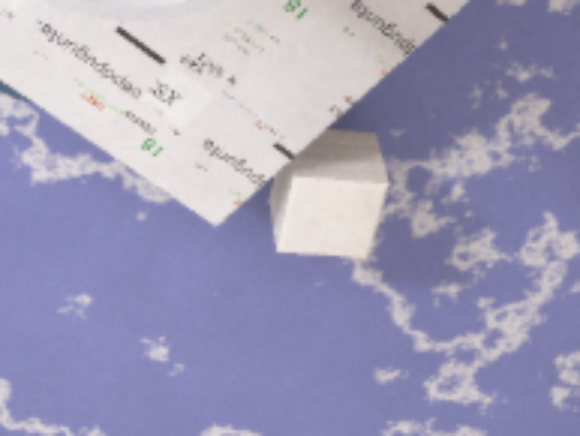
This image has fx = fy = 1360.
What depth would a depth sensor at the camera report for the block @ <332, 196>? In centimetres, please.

41.3 cm.

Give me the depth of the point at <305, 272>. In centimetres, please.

46.9 cm.

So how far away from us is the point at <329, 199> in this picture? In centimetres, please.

41.4 cm.

